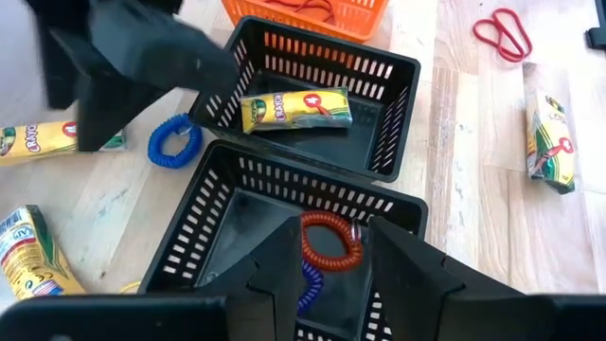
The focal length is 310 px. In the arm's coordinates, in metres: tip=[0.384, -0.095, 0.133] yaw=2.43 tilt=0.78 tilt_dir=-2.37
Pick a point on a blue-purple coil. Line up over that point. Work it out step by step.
Blue-purple coil: at (310, 283)
Going straight down, the gripper lands at: (303, 272)
Error right in the image ≈ 0.004 m
Error up in the image ≈ -0.010 m
Image right, in the arm's axes = (cos(yaw), sin(yaw)) = (cos(2.43), sin(2.43)) = (-0.757, 0.653)
Image up, in the arm's axes = (-sin(yaw), cos(yaw)) = (-0.653, -0.757)
Move = error right × image right + error up × image up = 0.004 × (-0.757, 0.653) + (-0.010) × (-0.653, -0.757) = (0.004, 0.010) m
New position = tip + move = (0.384, -0.095) + (0.004, 0.010) = (0.388, -0.085) m
Length of the move = √(0.004² + 0.010²) = 0.011 m
Lined up to begin with (within 0.02 m)? 0.011 < 0.02, so yes
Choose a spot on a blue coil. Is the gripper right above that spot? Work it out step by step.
Blue coil: at (175, 142)
Going straight down, the gripper lands at: (303, 272)
Error right in the image ≈ -0.115 m
Error up in the image ≈ 0.108 m
Image right, in the arm's axes = (cos(yaw), sin(yaw)) = (cos(2.43), sin(2.43)) = (-0.757, 0.653)
Image up, in the arm's axes = (-sin(yaw), cos(yaw)) = (-0.653, -0.757)
Move = error right × image right + error up × image up = -0.115 × (-0.757, 0.653) + 0.108 × (-0.653, -0.757) = (0.017, -0.157) m
New position = tip + move = (0.384, -0.095) + (0.017, -0.157) = (0.401, -0.252) m
Length of the move = √(0.017² + (-0.157)²) = 0.158 m
Lined up (within 0.02 m)? 0.158 ≥ 0.02, so no
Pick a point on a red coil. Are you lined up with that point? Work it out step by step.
Red coil: at (330, 241)
Going straight down, the gripper lands at: (303, 272)
Error right in the image ≈ 0.020 m
Error up in the image ≈ 0.023 m
Image right, in the arm's axes = (cos(yaw), sin(yaw)) = (cos(2.43), sin(2.43)) = (-0.757, 0.653)
Image up, in the arm's axes = (-sin(yaw), cos(yaw)) = (-0.653, -0.757)
Move = error right × image right + error up × image up = 0.020 × (-0.757, 0.653) + 0.023 × (-0.653, -0.757) = (-0.030, -0.004) m
New position = tip + move = (0.384, -0.095) + (-0.030, -0.004) = (0.354, -0.099) m
Length of the move = √((-0.030)² + (-0.004)²) = 0.030 m
Lined up (within 0.02 m)? 0.030 ≥ 0.02, so no
